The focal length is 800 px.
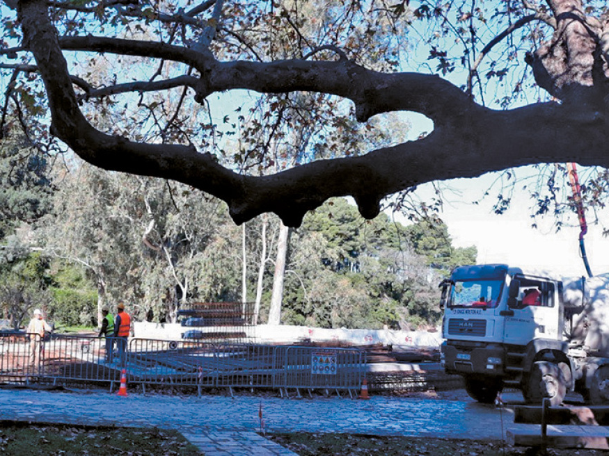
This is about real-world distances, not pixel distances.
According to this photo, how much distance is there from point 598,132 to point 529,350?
39.9 ft

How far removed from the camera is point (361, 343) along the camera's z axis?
129ft

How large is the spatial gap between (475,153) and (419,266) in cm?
5682

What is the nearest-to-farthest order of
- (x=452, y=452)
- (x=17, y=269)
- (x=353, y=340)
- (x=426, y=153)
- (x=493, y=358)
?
(x=426, y=153) → (x=452, y=452) → (x=493, y=358) → (x=353, y=340) → (x=17, y=269)

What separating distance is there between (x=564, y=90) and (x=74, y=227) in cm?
3957

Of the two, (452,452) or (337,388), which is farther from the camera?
(337,388)

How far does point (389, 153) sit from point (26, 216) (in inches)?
2578

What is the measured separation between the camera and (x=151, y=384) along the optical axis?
19.5 metres

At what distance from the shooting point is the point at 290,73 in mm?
8064

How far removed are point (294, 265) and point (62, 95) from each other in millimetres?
42166

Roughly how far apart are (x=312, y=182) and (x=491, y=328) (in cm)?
1255

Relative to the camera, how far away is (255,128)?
1364cm

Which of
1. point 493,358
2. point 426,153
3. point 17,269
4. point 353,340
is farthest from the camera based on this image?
point 17,269

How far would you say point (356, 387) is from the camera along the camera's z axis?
2101 cm

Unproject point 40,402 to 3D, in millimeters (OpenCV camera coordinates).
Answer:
(-5051, 3354, 15033)

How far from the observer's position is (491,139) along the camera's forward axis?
7.41 metres

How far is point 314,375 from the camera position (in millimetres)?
20937

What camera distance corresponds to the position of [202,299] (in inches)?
1821

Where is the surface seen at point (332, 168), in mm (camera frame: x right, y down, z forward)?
(264, -566, 7581)

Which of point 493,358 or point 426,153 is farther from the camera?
point 493,358

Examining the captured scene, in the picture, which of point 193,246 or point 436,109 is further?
point 193,246

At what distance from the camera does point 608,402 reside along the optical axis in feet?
63.4

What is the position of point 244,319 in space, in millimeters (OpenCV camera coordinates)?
(-2580, 3942, 34171)
